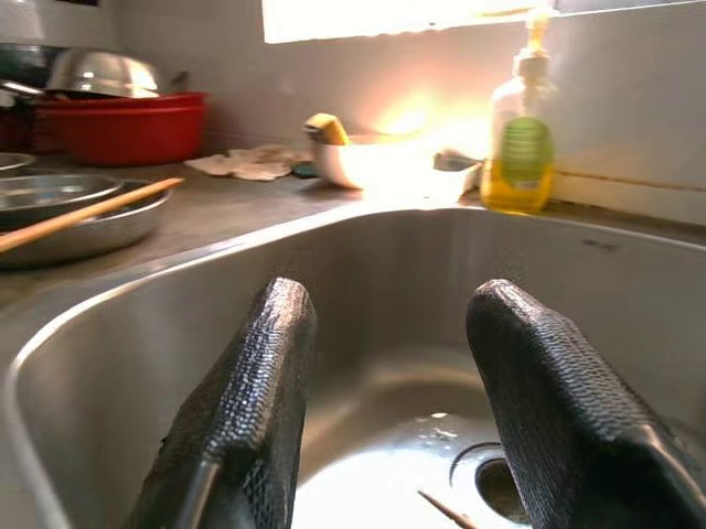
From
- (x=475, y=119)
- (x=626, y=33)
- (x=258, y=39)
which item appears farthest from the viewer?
(x=258, y=39)

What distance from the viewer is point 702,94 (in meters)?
0.392

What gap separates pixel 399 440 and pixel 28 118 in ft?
2.896

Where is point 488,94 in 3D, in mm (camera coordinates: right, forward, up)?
(159, 520, 192)

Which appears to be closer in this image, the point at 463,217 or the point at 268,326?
the point at 268,326

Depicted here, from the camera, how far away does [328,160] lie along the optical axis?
0.552m

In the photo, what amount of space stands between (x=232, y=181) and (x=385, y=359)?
0.327m

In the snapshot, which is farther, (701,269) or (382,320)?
(382,320)

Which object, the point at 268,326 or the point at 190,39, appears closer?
the point at 268,326

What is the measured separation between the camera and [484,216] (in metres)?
0.479

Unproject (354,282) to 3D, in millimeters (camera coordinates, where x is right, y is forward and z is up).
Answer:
(3, 469, -25)

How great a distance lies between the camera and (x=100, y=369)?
27.5 centimetres

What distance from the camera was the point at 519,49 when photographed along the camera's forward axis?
0.482 m

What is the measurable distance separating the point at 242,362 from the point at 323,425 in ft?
1.337

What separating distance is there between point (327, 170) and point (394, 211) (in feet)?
0.420

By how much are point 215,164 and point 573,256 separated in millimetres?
551

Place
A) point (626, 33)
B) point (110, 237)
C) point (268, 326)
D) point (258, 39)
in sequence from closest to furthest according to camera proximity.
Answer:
point (268, 326) → point (110, 237) → point (626, 33) → point (258, 39)

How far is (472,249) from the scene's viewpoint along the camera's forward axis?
0.490 metres

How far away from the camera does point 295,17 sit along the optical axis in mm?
784

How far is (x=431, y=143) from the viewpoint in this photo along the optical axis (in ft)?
1.925

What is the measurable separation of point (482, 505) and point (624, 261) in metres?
0.253

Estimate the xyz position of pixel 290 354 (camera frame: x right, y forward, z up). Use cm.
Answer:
(-1.0, 7.3, -1.6)

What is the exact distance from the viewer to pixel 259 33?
77.6 centimetres
